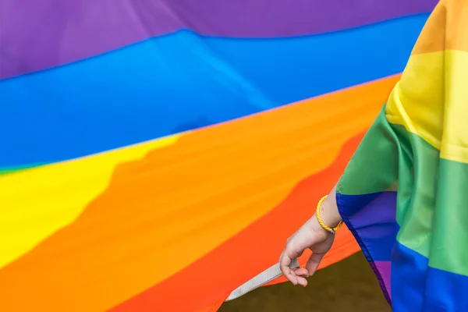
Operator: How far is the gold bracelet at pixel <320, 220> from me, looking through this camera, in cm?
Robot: roughly 122 centimeters
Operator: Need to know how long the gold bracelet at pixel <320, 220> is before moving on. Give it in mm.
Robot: roughly 60 millimeters
